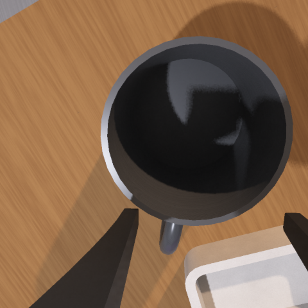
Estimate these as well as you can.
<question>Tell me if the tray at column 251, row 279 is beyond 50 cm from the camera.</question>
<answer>no</answer>
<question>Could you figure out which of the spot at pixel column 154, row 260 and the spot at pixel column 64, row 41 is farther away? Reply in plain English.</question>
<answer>The spot at pixel column 154, row 260, by depth.</answer>
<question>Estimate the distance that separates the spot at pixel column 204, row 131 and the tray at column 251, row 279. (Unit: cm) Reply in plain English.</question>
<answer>They're about 13.5 cm apart.</answer>
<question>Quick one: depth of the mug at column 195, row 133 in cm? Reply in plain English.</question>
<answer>Its depth is about 22.2 cm.</answer>
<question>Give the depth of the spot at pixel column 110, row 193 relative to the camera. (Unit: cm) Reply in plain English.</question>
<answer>Its depth is about 24.2 cm.</answer>
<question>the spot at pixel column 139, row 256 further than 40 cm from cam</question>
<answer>no</answer>
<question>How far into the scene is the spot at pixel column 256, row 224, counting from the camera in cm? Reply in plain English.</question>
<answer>Around 24.1 cm.</answer>
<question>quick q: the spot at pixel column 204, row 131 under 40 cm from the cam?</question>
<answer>yes</answer>
